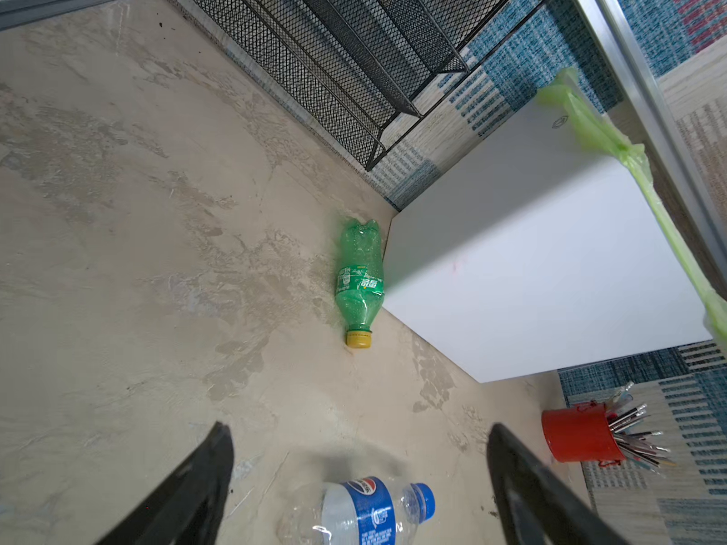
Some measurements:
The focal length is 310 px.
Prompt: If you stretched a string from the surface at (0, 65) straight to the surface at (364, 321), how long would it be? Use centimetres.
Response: 41.2 centimetres

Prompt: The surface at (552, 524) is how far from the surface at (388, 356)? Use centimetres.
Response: 36.5 centimetres

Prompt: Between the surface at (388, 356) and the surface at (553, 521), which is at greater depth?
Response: the surface at (388, 356)

